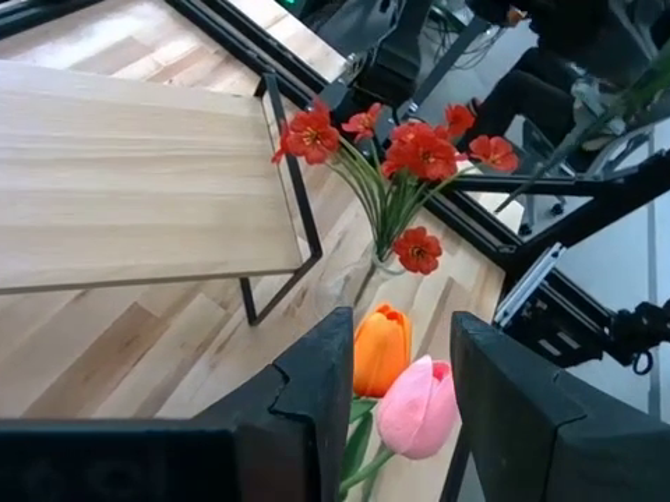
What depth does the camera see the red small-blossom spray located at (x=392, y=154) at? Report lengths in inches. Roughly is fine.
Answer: 14in
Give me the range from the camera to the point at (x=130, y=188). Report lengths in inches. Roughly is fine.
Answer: 14in
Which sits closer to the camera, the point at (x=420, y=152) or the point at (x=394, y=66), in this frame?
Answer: the point at (x=420, y=152)
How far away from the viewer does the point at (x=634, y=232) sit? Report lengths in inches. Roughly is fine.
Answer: 108in
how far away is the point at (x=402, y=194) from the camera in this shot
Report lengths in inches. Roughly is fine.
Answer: 14in
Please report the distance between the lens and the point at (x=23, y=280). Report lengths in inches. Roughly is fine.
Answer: 12in
